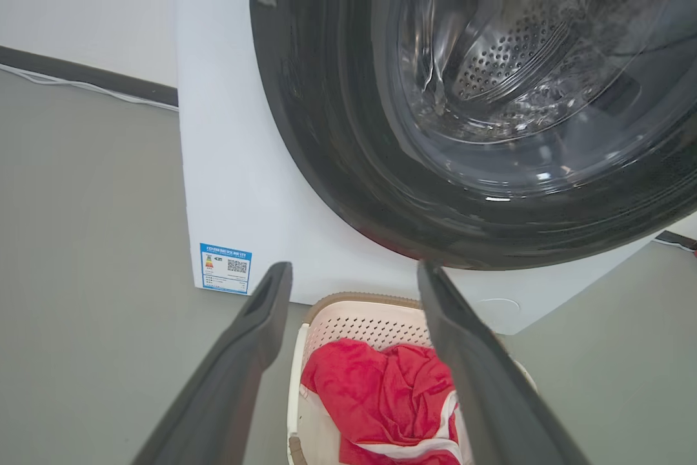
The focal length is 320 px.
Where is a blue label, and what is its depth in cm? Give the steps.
Position in the image: (224, 262)
Edge pixels: (200, 265), (250, 272)
Size in pixels = √((250 − 200)² + (272 − 265)²) = 50 px
Actual size ≈ 7.2 cm
Depth = focal length × actual size / size in pixels = 320 × 7.2 / 50 = 46.1 cm
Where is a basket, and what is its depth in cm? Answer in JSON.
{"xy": [373, 318], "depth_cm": 48.3}
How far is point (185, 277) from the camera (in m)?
0.552
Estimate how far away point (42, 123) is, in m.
0.674
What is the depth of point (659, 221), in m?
0.368
